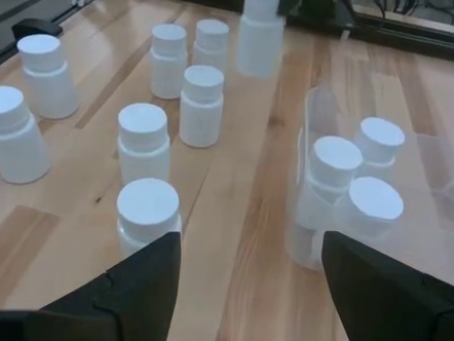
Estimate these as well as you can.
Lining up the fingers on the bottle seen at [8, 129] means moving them 6.4 inches left and 0.4 inches up.
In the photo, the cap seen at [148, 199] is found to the left of the gripper.
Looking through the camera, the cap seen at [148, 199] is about 7.6 inches away.
